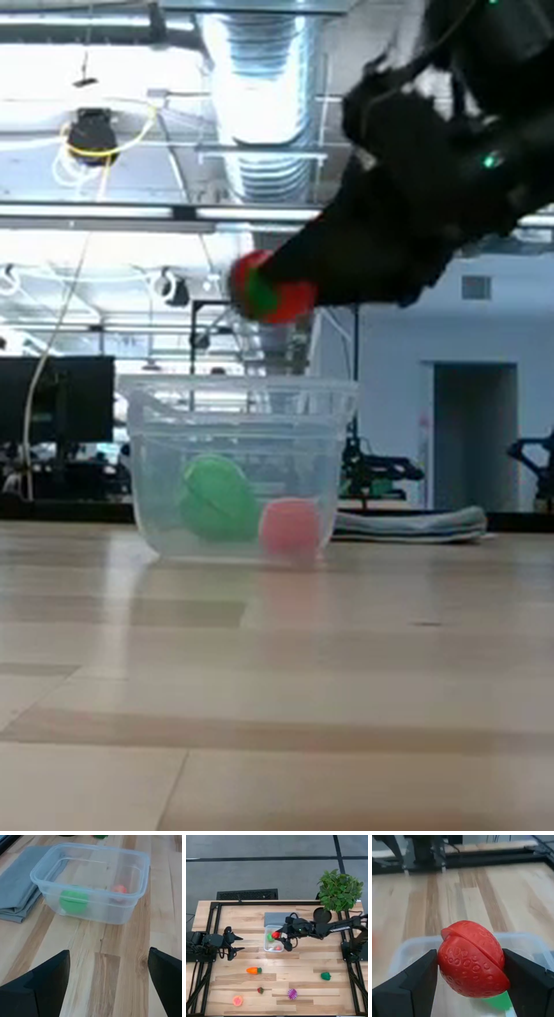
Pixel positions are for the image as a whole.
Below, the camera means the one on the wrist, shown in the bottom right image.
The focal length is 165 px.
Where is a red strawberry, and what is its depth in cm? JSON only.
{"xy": [472, 959], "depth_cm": 8.5}
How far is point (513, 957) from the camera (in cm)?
9.0
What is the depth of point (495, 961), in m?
0.087
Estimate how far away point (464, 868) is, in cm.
49.2
